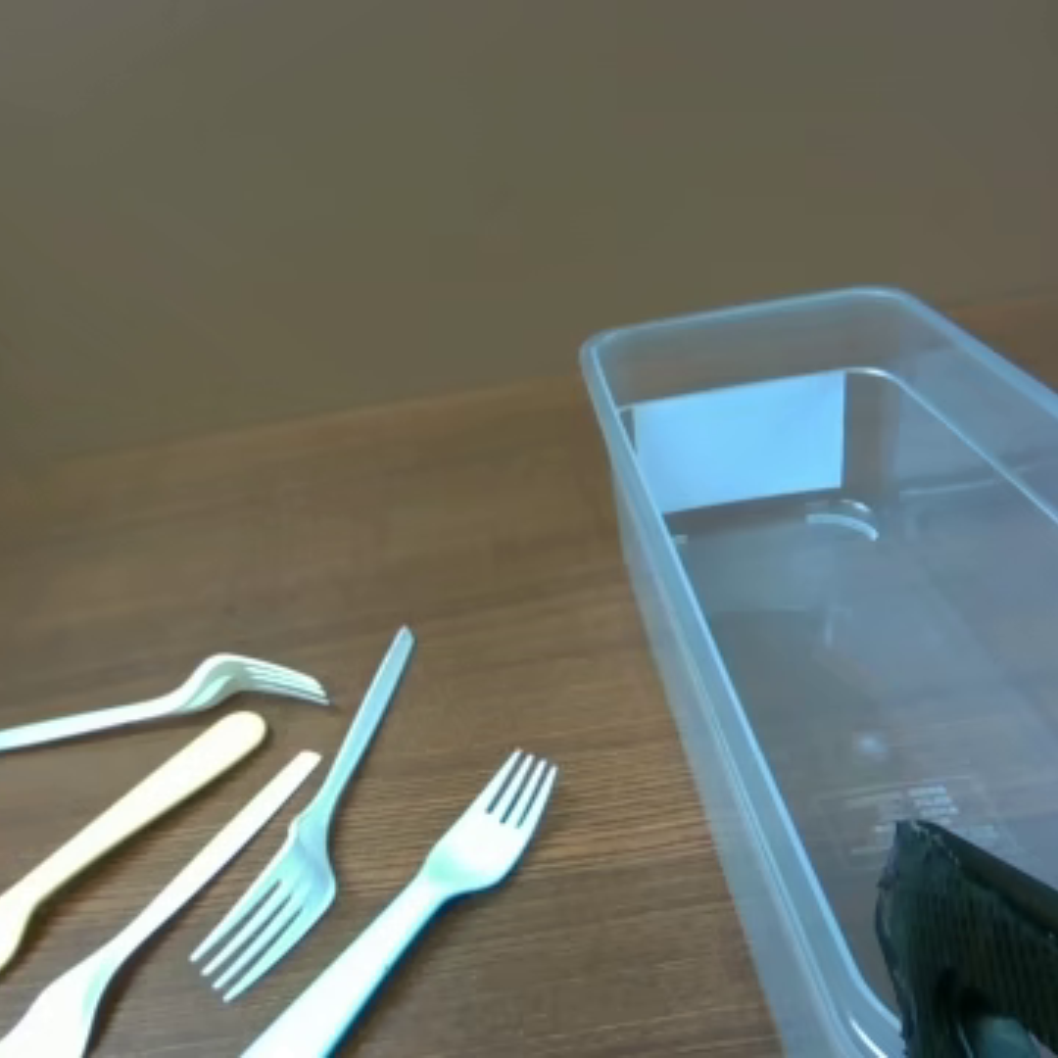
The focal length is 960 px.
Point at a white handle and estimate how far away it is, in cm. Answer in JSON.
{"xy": [230, 739], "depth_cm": 36.9}
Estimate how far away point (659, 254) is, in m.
0.574
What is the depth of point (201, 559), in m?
0.497
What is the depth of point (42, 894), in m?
0.318
